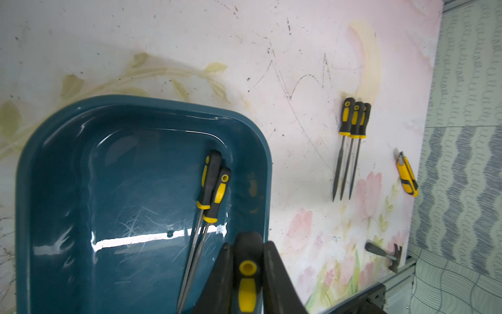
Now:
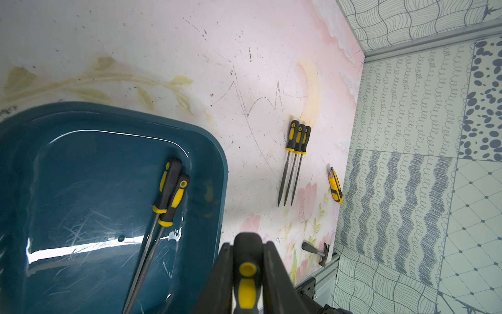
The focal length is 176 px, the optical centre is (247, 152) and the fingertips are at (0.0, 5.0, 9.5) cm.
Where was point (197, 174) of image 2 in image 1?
[238, 167]
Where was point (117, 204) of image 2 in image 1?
[164, 200]
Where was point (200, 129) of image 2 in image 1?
[237, 114]
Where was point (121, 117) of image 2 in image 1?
[158, 109]
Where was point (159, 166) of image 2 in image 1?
[200, 161]
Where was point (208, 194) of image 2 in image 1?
[252, 188]
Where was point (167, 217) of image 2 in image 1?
[211, 213]
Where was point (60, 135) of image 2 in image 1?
[107, 136]
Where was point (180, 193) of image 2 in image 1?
[222, 188]
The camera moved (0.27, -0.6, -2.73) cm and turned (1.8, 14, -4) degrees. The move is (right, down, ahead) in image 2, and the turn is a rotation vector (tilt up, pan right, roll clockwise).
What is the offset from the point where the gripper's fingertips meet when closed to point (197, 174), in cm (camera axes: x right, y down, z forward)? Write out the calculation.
In image 1: (238, 167)
Lens distortion: small
Without the rotation = (238, 167) rotated by (-1.8, -14, 4) degrees = (192, 171)
Shift in x = 192 - 197 = -5 px, too small to triangulate
Estimated depth ~ 22.9 cm
Right of the camera ~ -6.5 cm
Down from the camera ~ 2.6 cm
From the fingertips = (right, down, depth) - fingertips = (-6.5, 2.6, 22.9) - (0.0, 5.0, 9.5) = (-6.5, -2.4, 13.4) cm
If I closed now, would that point be between the fingertips? no
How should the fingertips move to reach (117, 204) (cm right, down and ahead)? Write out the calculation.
In image 1: (164, 200)
Lens distortion: small
Without the rotation = (164, 200) rotated by (-1.8, -14, 4) degrees = (98, 206)
Shift in x = 98 - 117 = -19 px
Pixels from centre = 98 - 247 = -149 px
Depth = (focal length * move right - pixels from centre * move ahead) / shift = (176 * 0.27 - (-149) * (-2.73)) / (-19) = (47.52 - 406.77) / (-19) = -359.25 / (-19) = 18.9 cm
Right of the camera ~ -13.9 cm
Down from the camera ~ 5.2 cm
From the fingertips = (right, down, depth) - fingertips = (-13.9, 5.2, 18.9) - (0.0, 5.0, 9.5) = (-13.9, 0.2, 9.4) cm
If I closed now, would that point be between the fingertips? no
